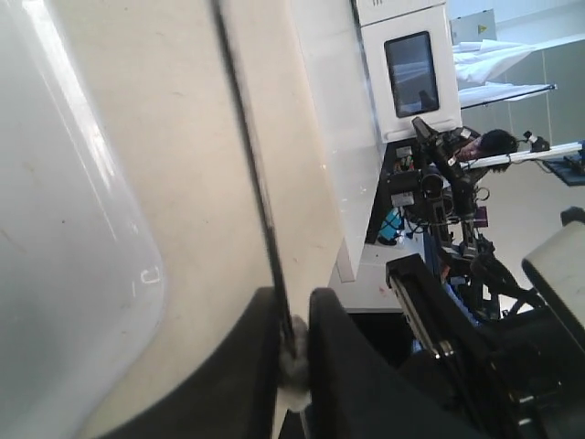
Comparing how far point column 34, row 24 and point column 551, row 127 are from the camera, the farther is point column 551, row 127.
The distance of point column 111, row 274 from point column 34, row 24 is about 12cm.
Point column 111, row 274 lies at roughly 22cm from the camera.
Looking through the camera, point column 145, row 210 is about 26cm away.
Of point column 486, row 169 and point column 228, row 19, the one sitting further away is point column 486, row 169.
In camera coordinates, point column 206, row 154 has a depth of 35cm.
